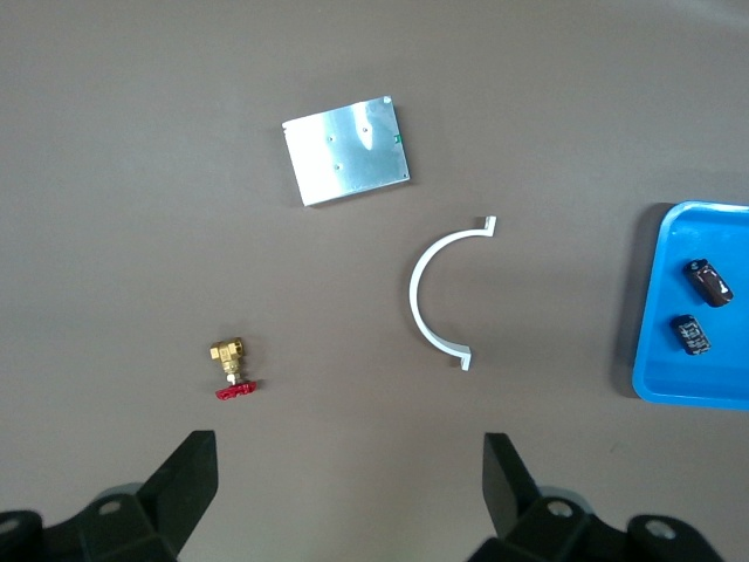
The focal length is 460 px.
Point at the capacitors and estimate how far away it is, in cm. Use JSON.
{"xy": [710, 282], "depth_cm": 57.0}
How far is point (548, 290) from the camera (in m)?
0.597
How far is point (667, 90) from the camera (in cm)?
56.1
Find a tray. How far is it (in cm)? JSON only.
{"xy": [655, 353], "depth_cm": 61.2}
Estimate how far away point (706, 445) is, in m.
0.637
